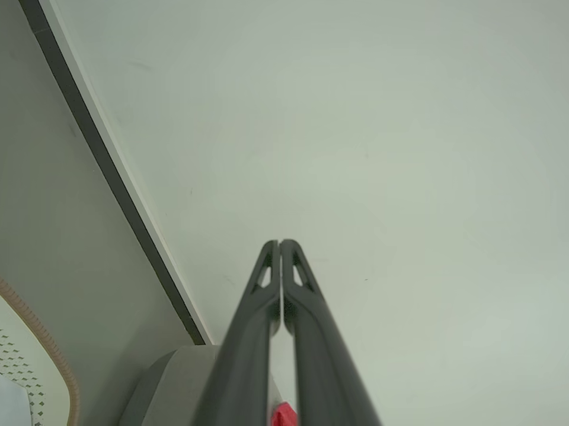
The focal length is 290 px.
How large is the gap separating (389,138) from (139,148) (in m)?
0.546

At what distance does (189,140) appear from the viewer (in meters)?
0.633

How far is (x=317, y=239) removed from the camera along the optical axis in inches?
29.33

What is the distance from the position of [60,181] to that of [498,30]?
0.867 m

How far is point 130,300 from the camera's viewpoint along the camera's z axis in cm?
70.6

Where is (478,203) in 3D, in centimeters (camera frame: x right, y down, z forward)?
(44.2, -2.1, 66.8)

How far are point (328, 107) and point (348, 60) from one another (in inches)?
3.49

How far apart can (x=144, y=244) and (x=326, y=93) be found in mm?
597

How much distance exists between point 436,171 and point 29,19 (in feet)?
2.867

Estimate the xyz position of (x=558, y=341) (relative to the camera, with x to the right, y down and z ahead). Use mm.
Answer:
(859, 401, 872)

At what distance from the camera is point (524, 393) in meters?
1.023

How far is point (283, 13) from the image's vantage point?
20.23 inches

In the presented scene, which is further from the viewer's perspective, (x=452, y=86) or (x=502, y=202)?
(x=502, y=202)

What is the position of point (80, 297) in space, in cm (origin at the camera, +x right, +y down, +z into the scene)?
(-42.1, 17.6, 56.4)

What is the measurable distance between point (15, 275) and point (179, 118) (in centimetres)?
41.4

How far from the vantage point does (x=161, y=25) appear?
0.527 metres

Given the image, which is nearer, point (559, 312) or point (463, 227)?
point (463, 227)

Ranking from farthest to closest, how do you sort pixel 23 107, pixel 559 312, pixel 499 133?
1. pixel 559 312
2. pixel 499 133
3. pixel 23 107

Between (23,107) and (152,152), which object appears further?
(152,152)

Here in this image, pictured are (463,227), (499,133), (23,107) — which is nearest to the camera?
(23,107)

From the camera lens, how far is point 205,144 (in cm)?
63.6

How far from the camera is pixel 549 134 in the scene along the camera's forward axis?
581 mm

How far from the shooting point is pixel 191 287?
2.804 feet
